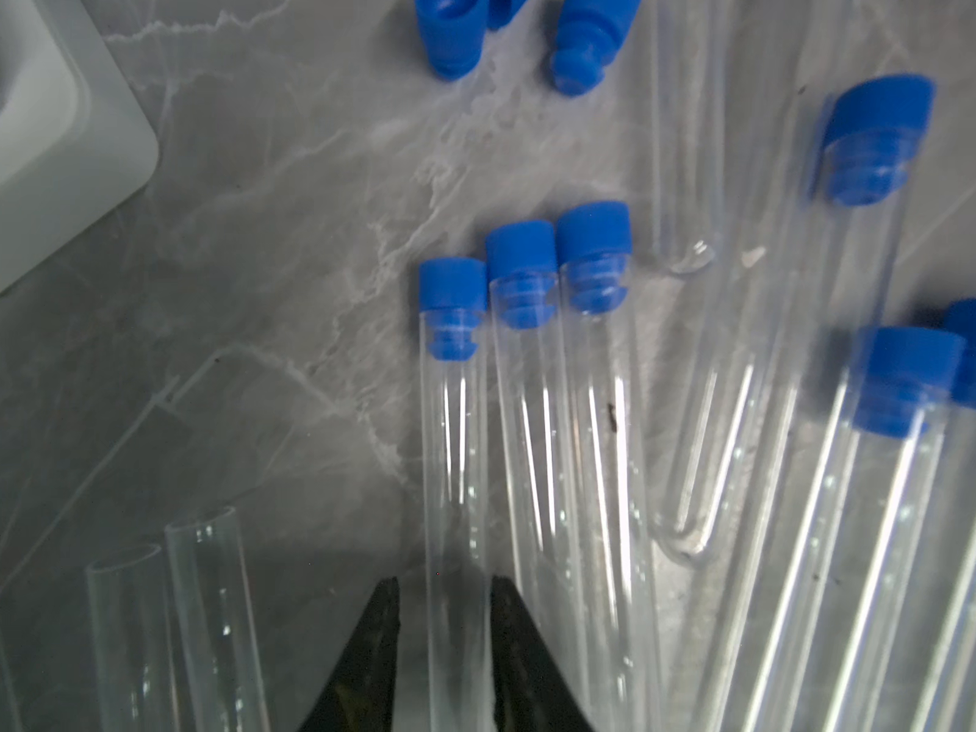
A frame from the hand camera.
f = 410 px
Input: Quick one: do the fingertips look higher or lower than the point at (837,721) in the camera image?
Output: higher
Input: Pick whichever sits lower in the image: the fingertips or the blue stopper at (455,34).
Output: the fingertips
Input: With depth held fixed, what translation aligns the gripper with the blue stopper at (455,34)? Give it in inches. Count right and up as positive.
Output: [0.0, 4.3]
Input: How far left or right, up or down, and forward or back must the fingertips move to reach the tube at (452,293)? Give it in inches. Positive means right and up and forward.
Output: [0.0, 2.4, 1.0]
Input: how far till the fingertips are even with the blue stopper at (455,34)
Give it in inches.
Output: 1.9
